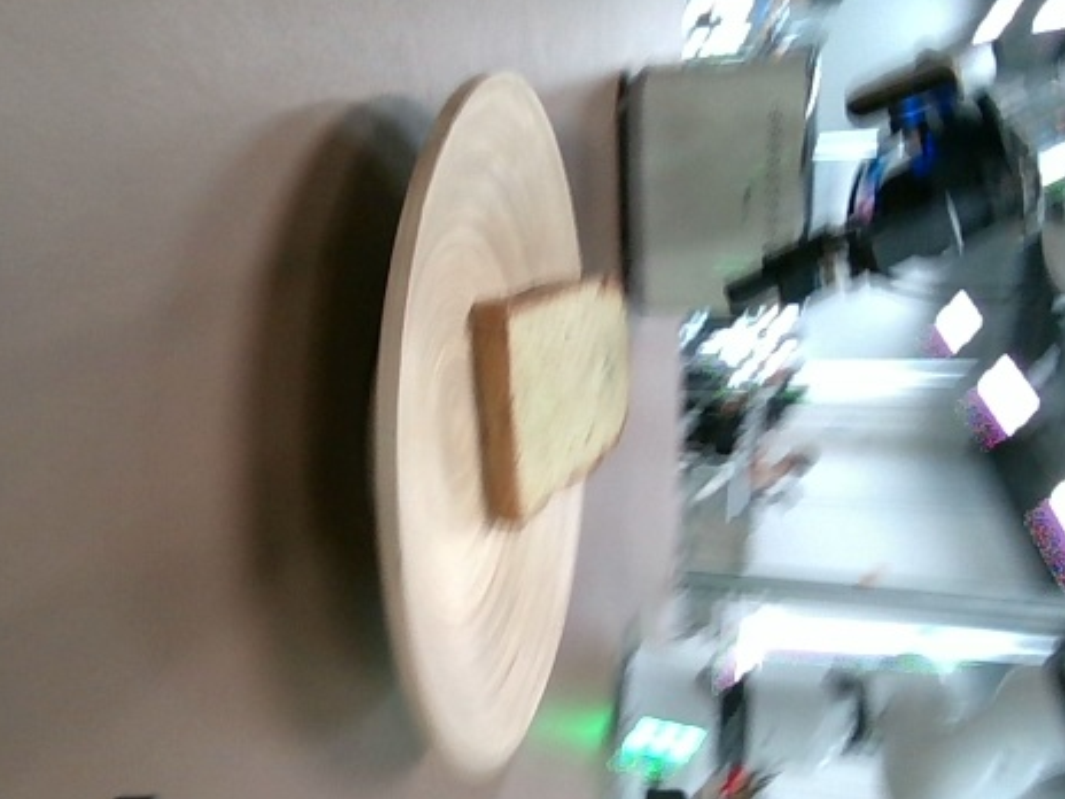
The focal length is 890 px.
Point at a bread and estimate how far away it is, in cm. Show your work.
Pixel: (549, 345)
Edge pixels: (545, 287), (562, 486)
Apparent span = sqrt((562 - 545)**2 + (486 - 287)**2) = 200 px
True span ~ 10.0 cm
Depth = focal length * true span / apparent span = 890 * 10.0 / 200 = 44.5 cm
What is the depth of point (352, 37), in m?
0.330
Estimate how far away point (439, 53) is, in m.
0.414
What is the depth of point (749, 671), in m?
1.030
